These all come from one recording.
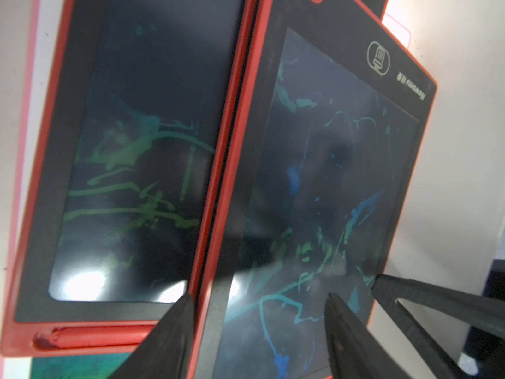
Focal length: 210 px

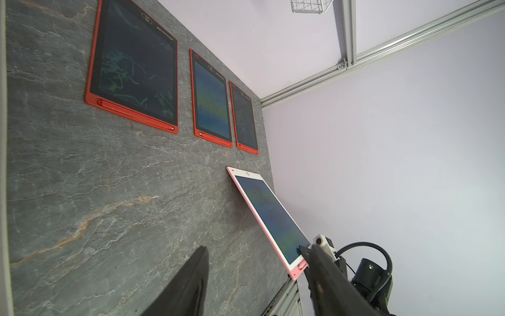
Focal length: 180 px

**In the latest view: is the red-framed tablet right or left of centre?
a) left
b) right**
a

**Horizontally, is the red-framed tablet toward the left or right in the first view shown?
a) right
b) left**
a

